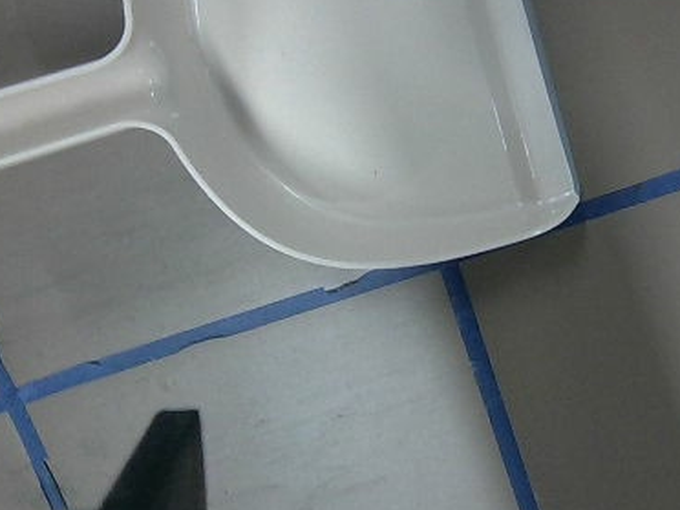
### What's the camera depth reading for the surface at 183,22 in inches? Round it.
roughly 15 inches

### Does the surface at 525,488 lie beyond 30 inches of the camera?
nope

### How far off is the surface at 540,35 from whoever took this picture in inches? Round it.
roughly 15 inches

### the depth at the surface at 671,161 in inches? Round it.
roughly 16 inches

